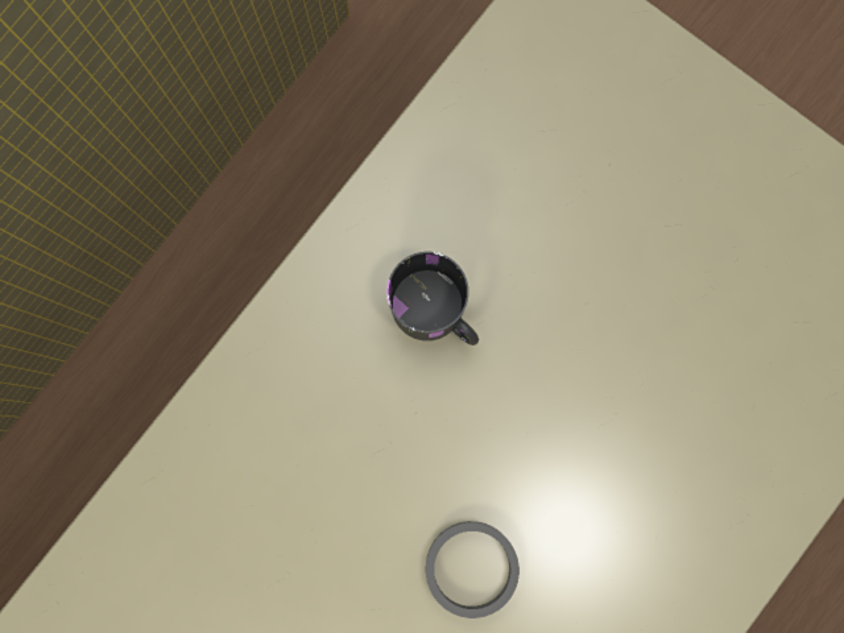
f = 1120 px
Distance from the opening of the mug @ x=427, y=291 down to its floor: 94 mm
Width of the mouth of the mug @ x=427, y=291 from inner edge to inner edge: 75 mm
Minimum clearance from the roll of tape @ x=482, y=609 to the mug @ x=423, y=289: 176 mm
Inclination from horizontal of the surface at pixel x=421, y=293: 0°
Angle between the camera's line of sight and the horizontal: 83°
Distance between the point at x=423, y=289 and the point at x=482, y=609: 327 mm
